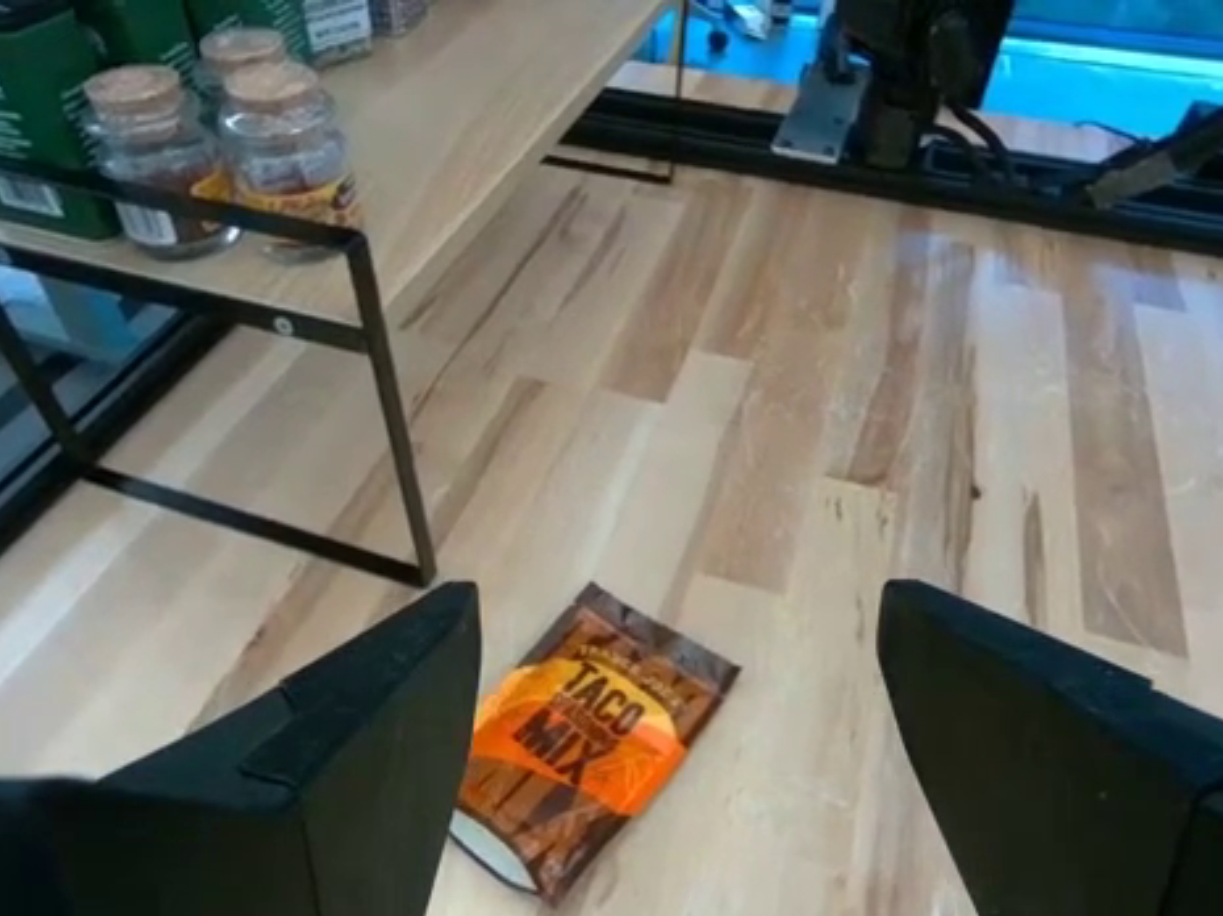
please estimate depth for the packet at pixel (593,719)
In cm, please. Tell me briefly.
The depth is 34.1 centimetres.
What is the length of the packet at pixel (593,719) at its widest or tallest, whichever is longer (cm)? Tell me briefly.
Around 12.7 centimetres, longest side.
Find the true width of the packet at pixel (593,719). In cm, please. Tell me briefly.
7.4 centimetres or so.
